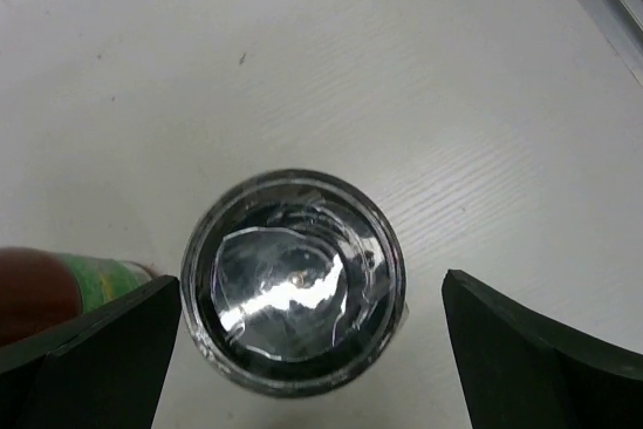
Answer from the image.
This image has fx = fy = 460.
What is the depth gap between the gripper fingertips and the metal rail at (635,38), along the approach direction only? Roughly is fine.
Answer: 17 cm
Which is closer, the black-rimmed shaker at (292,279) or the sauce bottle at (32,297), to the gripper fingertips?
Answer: The black-rimmed shaker
